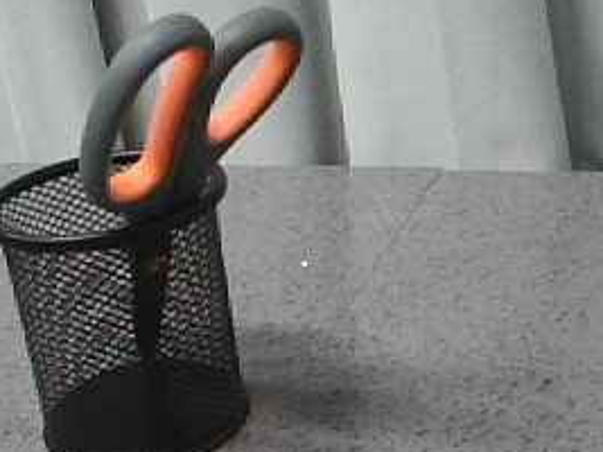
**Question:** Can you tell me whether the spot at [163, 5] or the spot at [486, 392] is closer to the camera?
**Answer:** the spot at [486, 392]

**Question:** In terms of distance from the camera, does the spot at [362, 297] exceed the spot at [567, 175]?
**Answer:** no

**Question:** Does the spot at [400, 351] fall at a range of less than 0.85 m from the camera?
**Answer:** yes

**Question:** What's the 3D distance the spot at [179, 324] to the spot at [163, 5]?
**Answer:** 0.343 m

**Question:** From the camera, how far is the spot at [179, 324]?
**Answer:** 0.389 m

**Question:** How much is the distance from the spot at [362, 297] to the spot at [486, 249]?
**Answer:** 0.072 m

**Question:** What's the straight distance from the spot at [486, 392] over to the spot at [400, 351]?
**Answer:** 0.048 m

